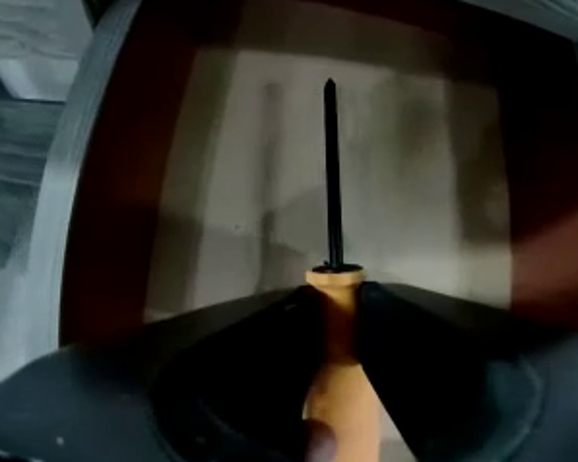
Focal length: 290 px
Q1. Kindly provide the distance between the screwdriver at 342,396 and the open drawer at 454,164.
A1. 5 inches

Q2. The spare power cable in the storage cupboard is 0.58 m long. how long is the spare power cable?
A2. 0.58 m

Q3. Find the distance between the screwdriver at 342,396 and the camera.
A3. 5 inches

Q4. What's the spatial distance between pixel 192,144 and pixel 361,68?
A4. 4 inches

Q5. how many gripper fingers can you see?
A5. Two

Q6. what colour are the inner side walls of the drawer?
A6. The inner side walls are dark reddish-brown.

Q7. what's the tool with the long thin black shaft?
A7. A screwdriver

